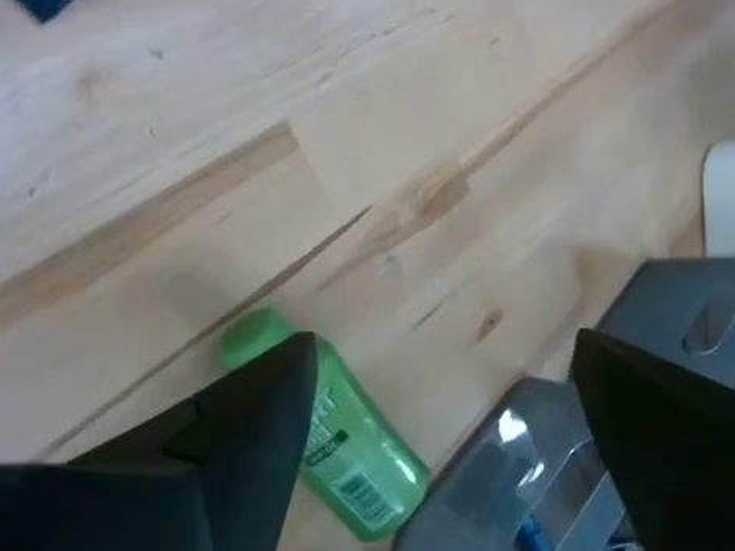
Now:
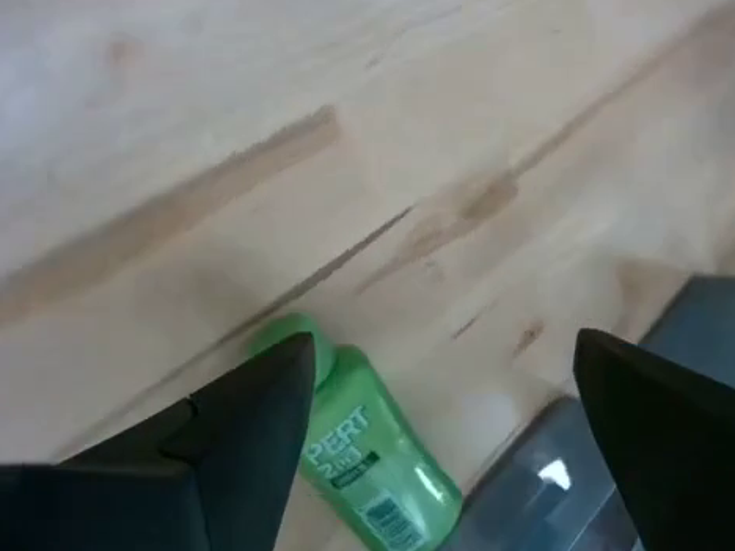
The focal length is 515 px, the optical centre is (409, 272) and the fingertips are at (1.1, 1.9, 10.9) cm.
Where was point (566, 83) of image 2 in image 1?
[510, 88]
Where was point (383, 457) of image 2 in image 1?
[352, 436]
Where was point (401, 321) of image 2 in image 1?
[365, 312]
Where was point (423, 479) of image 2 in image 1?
[391, 455]
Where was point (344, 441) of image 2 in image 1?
[314, 422]
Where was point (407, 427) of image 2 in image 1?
[373, 408]
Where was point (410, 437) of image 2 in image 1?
[376, 416]
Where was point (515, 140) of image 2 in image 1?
[464, 143]
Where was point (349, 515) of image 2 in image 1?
[322, 490]
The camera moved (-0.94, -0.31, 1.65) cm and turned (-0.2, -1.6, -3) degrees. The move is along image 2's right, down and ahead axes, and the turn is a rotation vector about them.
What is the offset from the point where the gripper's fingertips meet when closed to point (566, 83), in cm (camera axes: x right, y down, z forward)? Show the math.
Same point in image 1: (510, 88)
Lens distortion: small
Without the rotation = (510, 88) rotated by (0.2, 1.6, 3) degrees = (535, 91)
Shift in x = 535 − 566 = -31 px
Pixels from centre = 535 − 409 = 126 px
Depth = (focal length × move right − pixels from centre × move ahead) ÷ shift = (515 × (-0.94) − 126 × 1.65) ÷ (-31) = (-484.1 − 207.9) ÷ (-31) = -692 ÷ (-31) = 22.3 cm
Right of the camera = (x − centre x) × depth ÷ focal length = (566 − 409) × 22.3 ÷ 515 = 6.8 cm
Down from the camera = (y − centre y) × depth ÷ focal length = (83 − 272) × 22.3 ÷ 515 = -8.2 cm
From the fingertips = (right, down, depth) − fingertips = (6.8, -8.2, 22.3) − (1.1, 1.9, 10.9) = (5.7, -10.1, 11.4) cm
Between the fingers? no
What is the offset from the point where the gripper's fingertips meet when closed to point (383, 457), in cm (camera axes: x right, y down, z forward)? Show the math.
Same point in image 1: (352, 436)
Lens distortion: small
Without the rotation = (352, 436) rotated by (0.2, 1.6, 3) degrees = (358, 431)
Shift in y = 431 − 457 = -26 px
Pixels from centre = 431 − 272 = 159 px
Depth = (focal length × move down − pixels from centre × move ahead) ÷ shift = (515 × (-0.31) − 159 × 1.65) ÷ (-26) = (-159.65 − 262.35) ÷ (-26) = -422 ÷ (-26) = 16.2 cm
Right of the camera = (x − centre x) × depth ÷ focal length = (383 − 409) × 16.2 ÷ 515 = -0.8 cm
Down from the camera = (y − centre y) × depth ÷ focal length = (457 − 272) × 16.2 ÷ 515 = 5.8 cm
From the fingertips = (right, down, depth) − fingertips = (-0.8, 5.8, 16.2) − (1.1, 1.9, 10.9) = (-1.9, 3.9, 5.3) cm
Between the fingers? no
